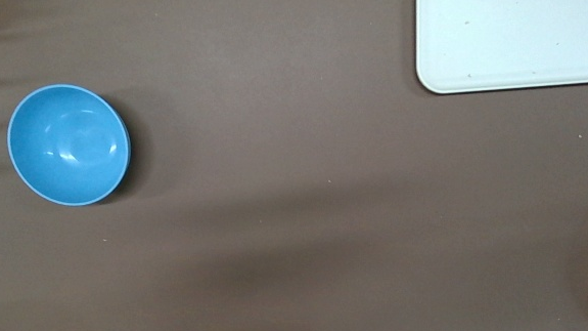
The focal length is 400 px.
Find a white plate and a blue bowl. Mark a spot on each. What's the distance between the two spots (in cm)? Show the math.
White plate: at (503, 23), depth ≈ 46.3 cm
Blue bowl: at (66, 138), depth ≈ 47.6 cm
Offset across the image ≈ 53.8 cm
Depth offset = 47.6 - 46.3 = 1.3 cm
Total distance = √(offset across the image² + depth offset²) = √(53.8² + 1.3²) = 53.8 cm
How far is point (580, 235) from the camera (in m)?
0.520
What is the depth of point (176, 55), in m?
0.469
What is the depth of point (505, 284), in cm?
53.3
